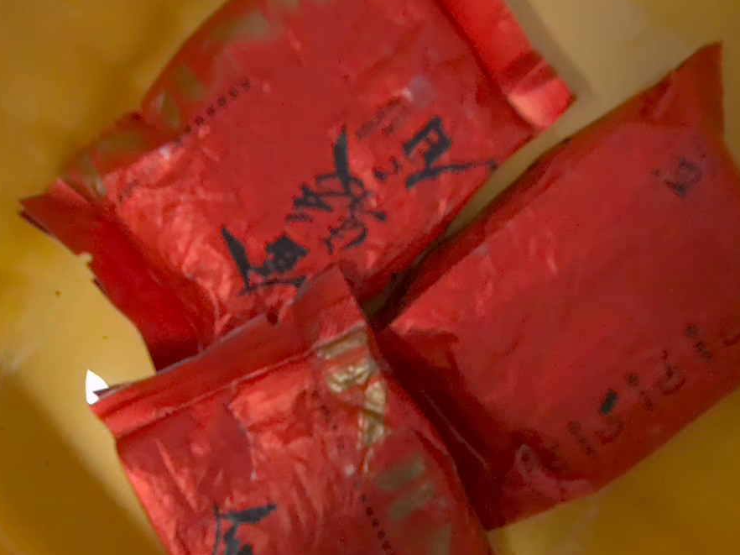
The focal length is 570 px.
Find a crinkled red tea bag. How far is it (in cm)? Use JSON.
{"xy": [337, 109], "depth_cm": 10.7}
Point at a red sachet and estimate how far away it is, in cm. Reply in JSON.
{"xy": [634, 277], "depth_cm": 11.2}
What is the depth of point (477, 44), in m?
0.109
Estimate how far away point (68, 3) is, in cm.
8.9
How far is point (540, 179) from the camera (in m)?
0.113
